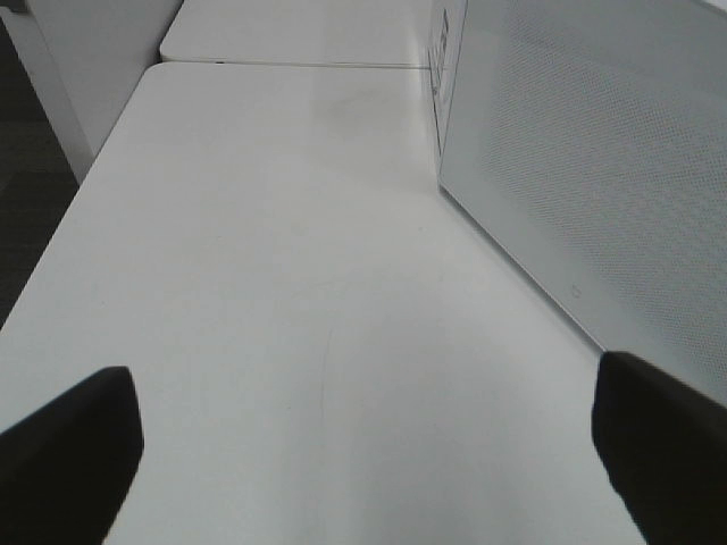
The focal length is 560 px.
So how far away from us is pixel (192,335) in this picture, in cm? 43.0
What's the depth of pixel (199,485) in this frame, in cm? 35.4
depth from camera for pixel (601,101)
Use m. 0.341
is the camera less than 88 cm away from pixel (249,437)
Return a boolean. true
